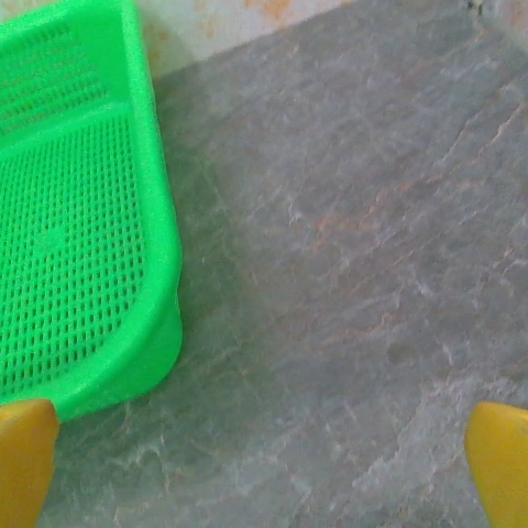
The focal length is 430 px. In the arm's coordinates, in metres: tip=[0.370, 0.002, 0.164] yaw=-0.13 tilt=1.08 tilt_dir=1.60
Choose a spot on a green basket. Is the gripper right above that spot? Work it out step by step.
Green basket: pixel (37, 231)
Where the gripper would land: (344, 496)
Offset right in the image ≈ -0.233 m
Offset up in the image ≈ 0.200 m
Image right, in the arm's axes = (cos(yaw), sin(yaw)) = (cos(-0.13), sin(-0.13)) = (0.992, -0.130)
Image up, in the arm's axes = (-sin(yaw), cos(yaw)) = (0.130, 0.992)
Move = offset right · image right + offset up · image up = -0.233 · (0.992, -0.130) + 0.200 · (0.130, 0.992) = (-0.205, 0.229) m
Target = tip + move = (0.370, 0.002) + (-0.205, 0.229) = (0.165, 0.231) m
Length of the move = √((-0.205)² + 0.229²) = 0.307 m
Lined up (within 0.02 m)? 0.307 ≥ 0.02, so no
